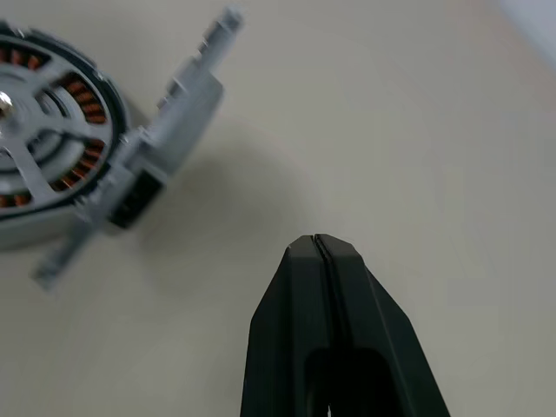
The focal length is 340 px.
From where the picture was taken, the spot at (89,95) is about 16 centimeters away.
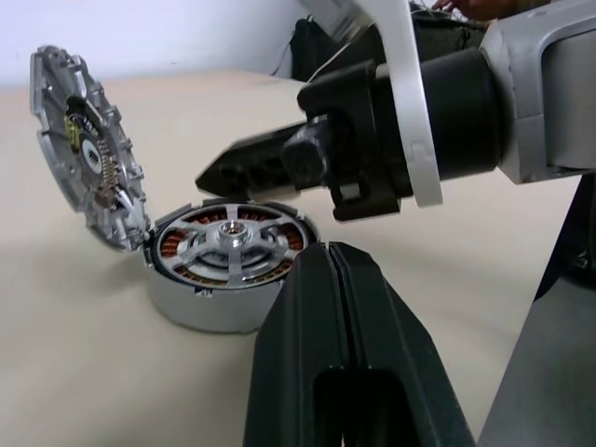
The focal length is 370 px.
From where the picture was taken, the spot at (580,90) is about 10 centimeters away.
